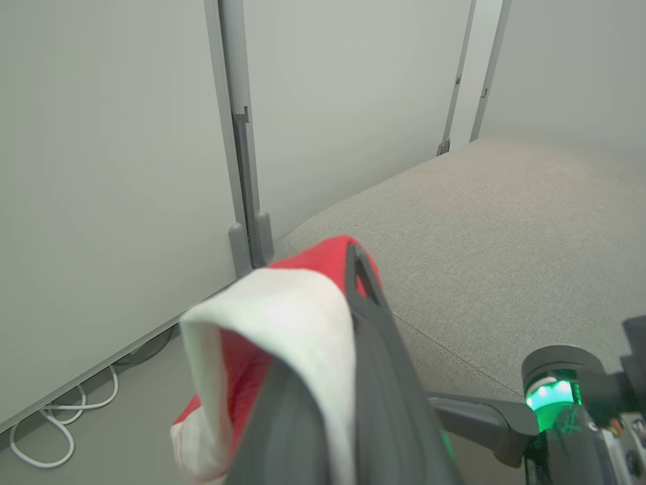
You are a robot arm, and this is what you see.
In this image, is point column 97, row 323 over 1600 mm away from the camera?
No.
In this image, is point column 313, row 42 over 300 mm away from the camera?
Yes.
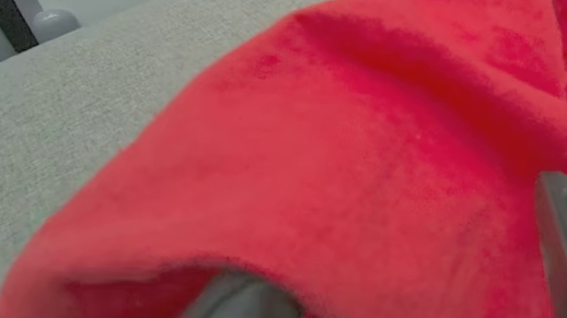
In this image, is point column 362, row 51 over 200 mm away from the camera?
No.
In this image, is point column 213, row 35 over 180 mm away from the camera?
Yes.
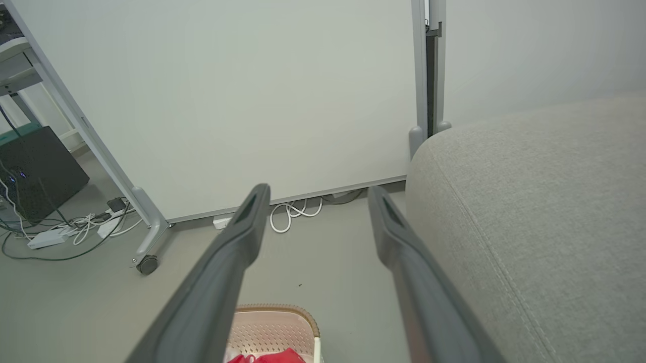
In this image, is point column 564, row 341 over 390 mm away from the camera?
No.
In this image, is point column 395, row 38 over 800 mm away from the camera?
No.
